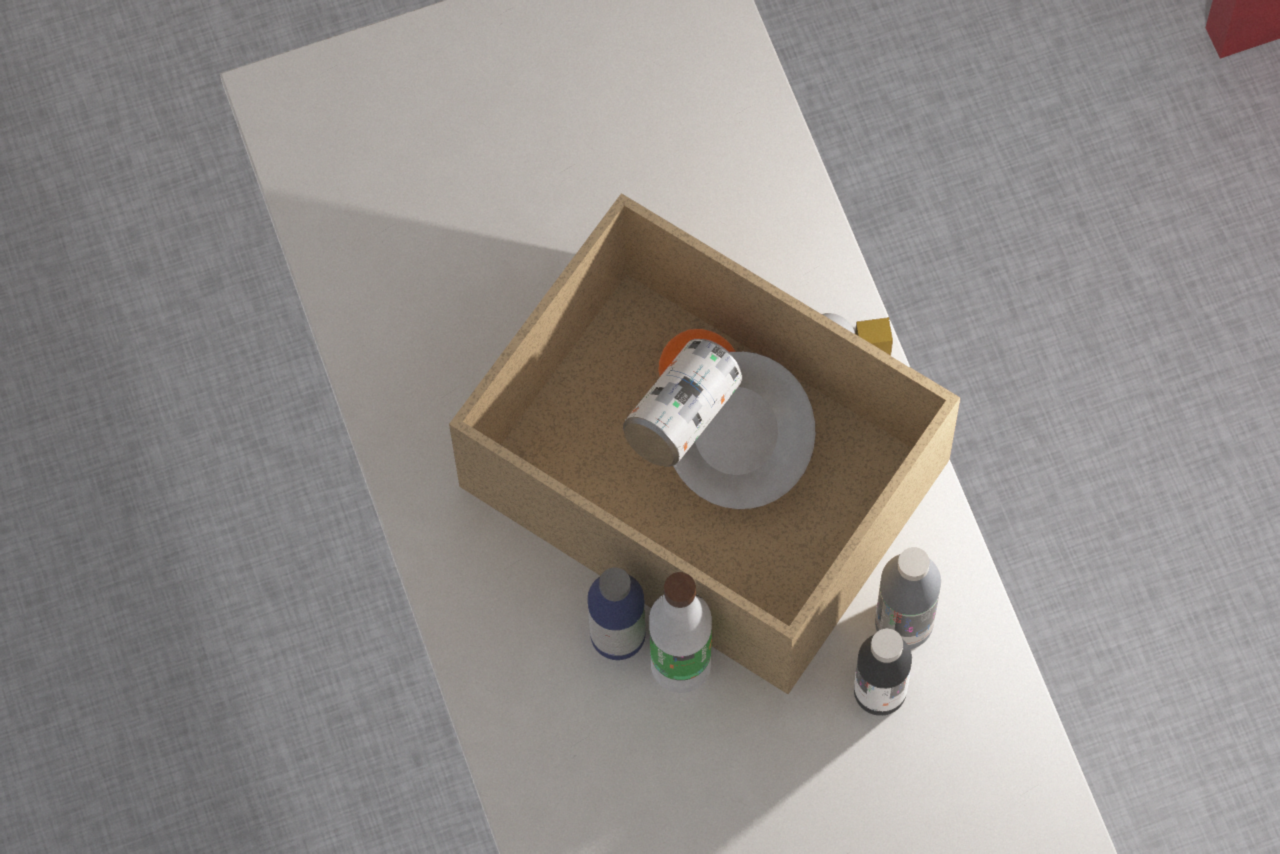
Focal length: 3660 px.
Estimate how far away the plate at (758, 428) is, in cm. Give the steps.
Real span ~ 15.3 cm
Edges: (721, 505), (787, 370)
Span in pixels = sqrt((787 - 721)**2 + (505 - 370)**2) = 150 px
Distance = focal length * real span / span in pixels = 3660 * 15.3 / 150 = 373.3 cm
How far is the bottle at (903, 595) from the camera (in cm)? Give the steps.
Real span ~ 5.7 cm
Edges: (879, 592), (937, 601)
Span in pixels = sqrt((937 - 879)**2 + (601 - 592)**2) = 59 px
Distance = focal length * real span / span in pixels = 3660 * 5.7 / 59 = 353.6 cm
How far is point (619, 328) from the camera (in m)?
3.788
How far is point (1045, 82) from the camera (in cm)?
475.3
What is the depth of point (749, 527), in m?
3.703
